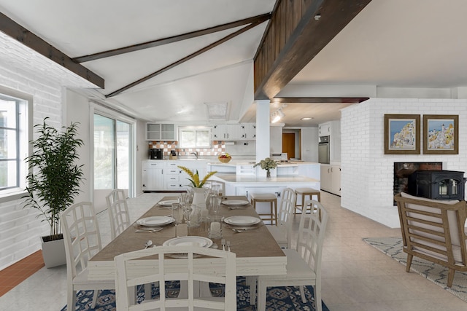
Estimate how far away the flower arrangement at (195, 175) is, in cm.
233.2
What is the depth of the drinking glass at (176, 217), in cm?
204.7
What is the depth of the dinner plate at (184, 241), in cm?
155.8
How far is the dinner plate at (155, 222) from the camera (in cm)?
201.2
